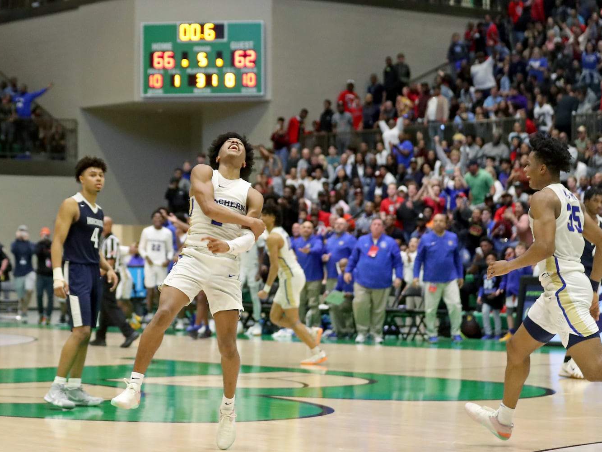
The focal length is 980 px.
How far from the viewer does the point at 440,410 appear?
7.97 metres

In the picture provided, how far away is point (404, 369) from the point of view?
11.6 meters

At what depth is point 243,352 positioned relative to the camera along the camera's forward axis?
13827 millimetres

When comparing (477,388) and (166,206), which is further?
(166,206)

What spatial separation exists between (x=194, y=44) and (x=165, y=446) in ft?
66.5

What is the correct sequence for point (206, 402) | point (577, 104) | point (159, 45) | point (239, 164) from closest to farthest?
point (239, 164), point (206, 402), point (577, 104), point (159, 45)

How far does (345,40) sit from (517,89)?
6.62 metres

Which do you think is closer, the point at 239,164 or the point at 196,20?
the point at 239,164

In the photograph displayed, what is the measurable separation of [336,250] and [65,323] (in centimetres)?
666

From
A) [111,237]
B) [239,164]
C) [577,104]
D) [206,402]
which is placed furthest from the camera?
[577,104]

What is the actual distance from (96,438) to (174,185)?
1902 cm

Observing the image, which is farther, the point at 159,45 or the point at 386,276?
the point at 159,45

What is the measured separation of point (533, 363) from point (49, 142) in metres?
18.5

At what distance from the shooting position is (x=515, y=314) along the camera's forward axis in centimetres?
1644

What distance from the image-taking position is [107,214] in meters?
29.2

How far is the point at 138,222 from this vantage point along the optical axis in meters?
30.0

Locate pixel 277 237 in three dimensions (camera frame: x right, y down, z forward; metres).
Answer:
(-0.31, 0.14, 12.68)

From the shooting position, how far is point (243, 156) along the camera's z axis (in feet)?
22.3

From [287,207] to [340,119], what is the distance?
5.18m

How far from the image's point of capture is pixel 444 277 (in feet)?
52.7

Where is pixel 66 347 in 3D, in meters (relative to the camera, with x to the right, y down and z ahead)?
(-1.91, 0.99, 8.03)

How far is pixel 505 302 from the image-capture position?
54.4 feet

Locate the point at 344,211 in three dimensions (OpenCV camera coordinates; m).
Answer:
(0.91, -0.31, 20.63)
